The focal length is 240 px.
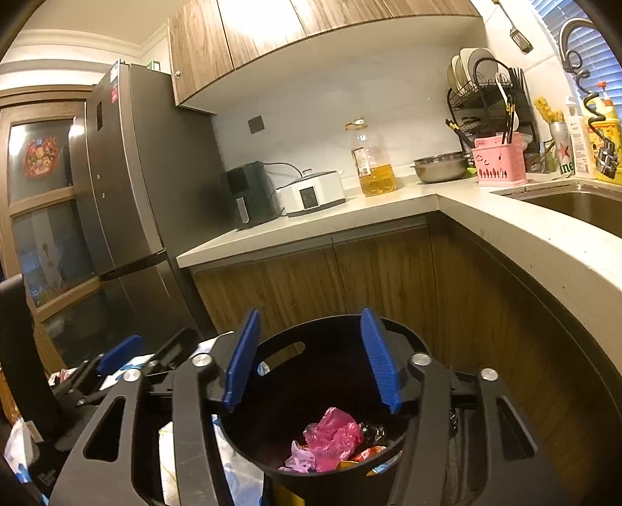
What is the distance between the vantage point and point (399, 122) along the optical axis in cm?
103.7

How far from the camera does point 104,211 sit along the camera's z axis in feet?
2.64

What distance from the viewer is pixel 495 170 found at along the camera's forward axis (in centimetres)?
47.1

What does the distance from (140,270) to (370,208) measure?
3.009 ft

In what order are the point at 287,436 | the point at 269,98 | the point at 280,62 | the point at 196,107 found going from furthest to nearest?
the point at 269,98 → the point at 196,107 → the point at 280,62 → the point at 287,436

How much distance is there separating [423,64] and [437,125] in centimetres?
35.9

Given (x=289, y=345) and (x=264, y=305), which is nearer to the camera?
(x=289, y=345)

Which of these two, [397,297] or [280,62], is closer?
[397,297]

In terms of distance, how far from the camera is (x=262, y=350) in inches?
11.78

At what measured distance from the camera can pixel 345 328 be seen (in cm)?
31.6

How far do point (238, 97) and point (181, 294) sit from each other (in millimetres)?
1078

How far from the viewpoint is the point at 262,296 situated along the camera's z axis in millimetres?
866

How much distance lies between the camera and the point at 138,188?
2.442 ft

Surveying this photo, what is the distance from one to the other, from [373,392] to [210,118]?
154.8 cm

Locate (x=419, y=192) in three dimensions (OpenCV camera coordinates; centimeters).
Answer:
(33.9, -19.0, 69.3)

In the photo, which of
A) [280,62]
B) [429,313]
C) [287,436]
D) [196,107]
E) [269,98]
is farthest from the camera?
[269,98]

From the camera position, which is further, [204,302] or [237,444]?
[204,302]

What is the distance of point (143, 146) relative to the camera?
767 millimetres

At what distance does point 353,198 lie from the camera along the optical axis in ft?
3.34

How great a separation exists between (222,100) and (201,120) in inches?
6.95

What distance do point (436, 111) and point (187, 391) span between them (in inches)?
53.71

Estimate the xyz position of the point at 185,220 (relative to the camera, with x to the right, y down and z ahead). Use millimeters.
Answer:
(-565, -147, 983)

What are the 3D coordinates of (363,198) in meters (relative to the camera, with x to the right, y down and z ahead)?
(0.202, -0.209, 0.907)
